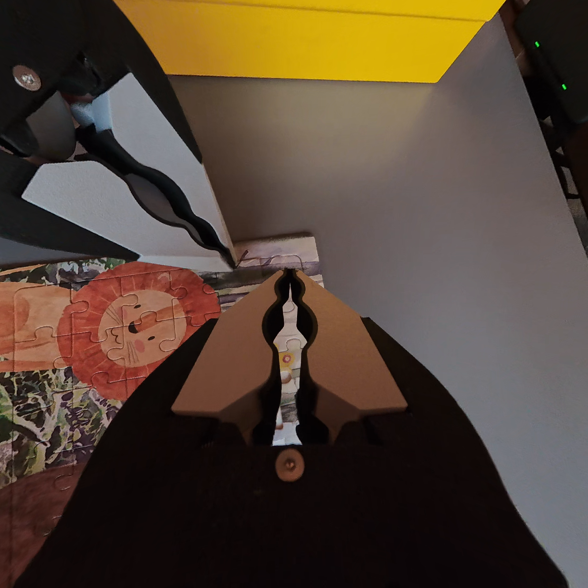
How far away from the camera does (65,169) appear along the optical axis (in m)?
0.09

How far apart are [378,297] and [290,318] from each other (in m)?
0.07

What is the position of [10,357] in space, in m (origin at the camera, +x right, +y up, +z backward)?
(-0.175, -0.039, -0.152)

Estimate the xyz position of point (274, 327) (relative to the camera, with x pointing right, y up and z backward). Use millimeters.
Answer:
(-8, -14, -106)

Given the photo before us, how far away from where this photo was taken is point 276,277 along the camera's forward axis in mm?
124

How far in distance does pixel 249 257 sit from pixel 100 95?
0.11 m

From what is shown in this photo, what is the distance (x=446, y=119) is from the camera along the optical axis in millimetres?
225

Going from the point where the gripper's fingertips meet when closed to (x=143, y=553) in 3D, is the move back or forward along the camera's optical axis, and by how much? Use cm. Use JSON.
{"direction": "back", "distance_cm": 11.4}

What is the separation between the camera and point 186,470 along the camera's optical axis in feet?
0.16

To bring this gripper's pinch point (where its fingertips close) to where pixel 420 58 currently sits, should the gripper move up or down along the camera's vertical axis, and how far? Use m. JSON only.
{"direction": "up", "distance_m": 0.181}

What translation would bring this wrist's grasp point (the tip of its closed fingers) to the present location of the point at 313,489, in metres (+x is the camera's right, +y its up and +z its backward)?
(0.005, -0.050, 0.106)

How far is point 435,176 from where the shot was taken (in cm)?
21.3

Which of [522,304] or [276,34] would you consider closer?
[276,34]

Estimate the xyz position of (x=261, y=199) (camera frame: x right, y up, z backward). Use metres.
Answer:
(-0.025, 0.073, -0.191)

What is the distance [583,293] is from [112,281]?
0.37m

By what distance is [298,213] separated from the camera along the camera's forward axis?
0.19 meters

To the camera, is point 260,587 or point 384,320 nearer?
point 260,587

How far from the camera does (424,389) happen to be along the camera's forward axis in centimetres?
7.0

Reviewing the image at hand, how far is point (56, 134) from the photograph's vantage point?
0.10 m

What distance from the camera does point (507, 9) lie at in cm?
26.0

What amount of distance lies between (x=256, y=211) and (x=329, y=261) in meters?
0.07

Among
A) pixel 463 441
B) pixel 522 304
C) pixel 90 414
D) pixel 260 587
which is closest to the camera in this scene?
pixel 260 587

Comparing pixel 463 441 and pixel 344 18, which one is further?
pixel 344 18

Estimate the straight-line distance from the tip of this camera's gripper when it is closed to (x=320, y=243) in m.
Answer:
0.05

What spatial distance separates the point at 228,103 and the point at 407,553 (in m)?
0.27

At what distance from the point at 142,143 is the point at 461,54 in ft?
1.04

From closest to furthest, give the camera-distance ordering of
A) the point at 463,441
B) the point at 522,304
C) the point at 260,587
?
1. the point at 260,587
2. the point at 463,441
3. the point at 522,304
